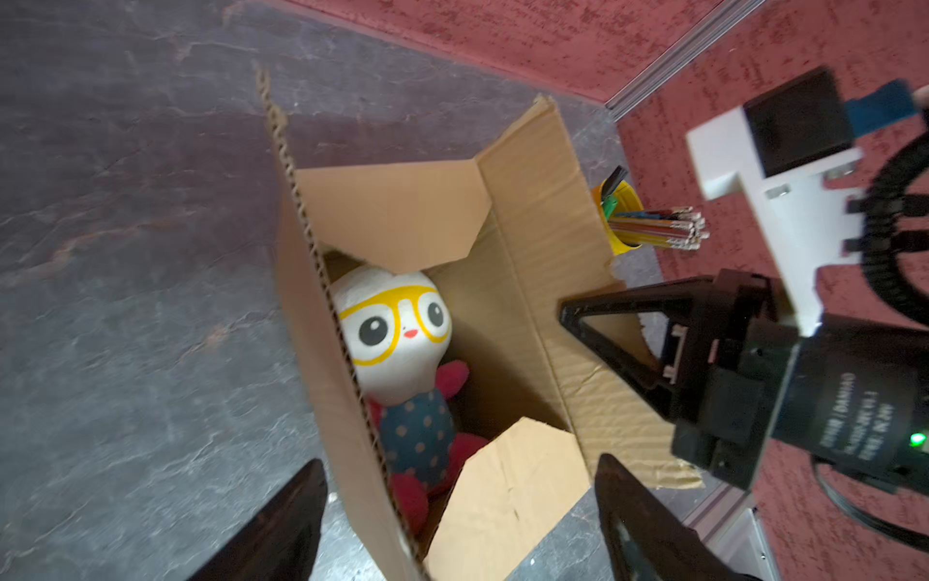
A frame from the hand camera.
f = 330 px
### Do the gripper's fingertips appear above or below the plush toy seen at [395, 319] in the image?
below

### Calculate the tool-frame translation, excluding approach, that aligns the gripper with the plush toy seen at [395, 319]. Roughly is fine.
5cm to the left / 5cm down

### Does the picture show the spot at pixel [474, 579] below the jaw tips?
yes

